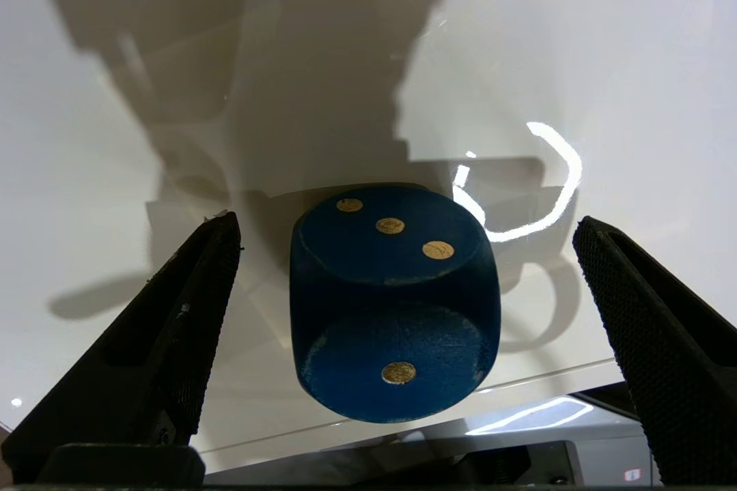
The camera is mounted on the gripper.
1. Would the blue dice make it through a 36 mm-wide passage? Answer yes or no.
No
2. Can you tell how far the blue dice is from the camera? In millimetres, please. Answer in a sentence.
I'd estimate 100 mm.
